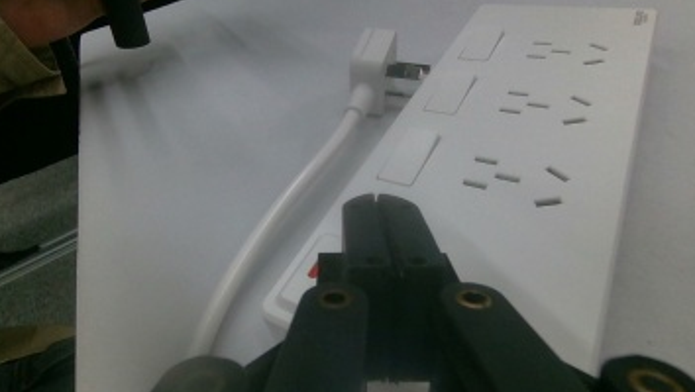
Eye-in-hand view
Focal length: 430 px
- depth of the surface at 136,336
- 6.1 in
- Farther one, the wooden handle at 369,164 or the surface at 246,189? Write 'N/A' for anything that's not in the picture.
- N/A
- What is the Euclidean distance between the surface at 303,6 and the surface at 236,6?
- 2.8 in
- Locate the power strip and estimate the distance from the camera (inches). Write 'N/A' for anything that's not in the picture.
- 513,153, 5.9 in
